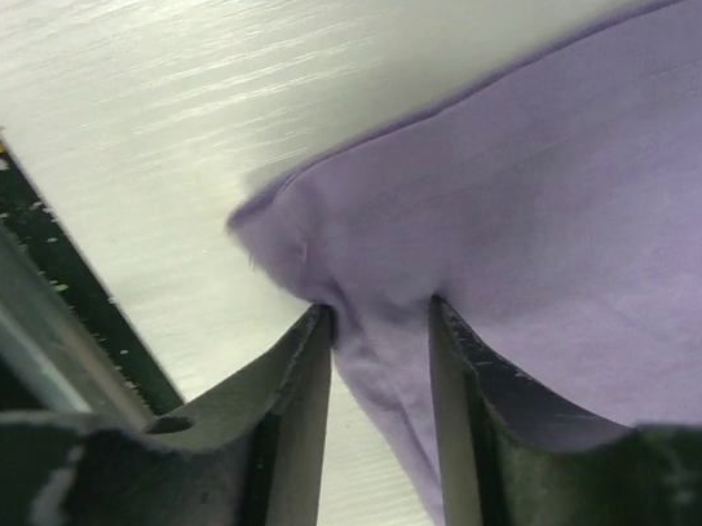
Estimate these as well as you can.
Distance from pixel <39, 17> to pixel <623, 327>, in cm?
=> roughly 15.7 centimetres
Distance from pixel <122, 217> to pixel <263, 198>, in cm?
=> roughly 3.5 centimetres
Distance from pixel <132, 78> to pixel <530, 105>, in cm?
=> roughly 8.5 centimetres
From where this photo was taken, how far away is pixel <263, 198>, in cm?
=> roughly 13.4 centimetres
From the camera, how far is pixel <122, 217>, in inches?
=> roughly 5.4 inches
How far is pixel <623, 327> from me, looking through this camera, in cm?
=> roughly 14.9 centimetres
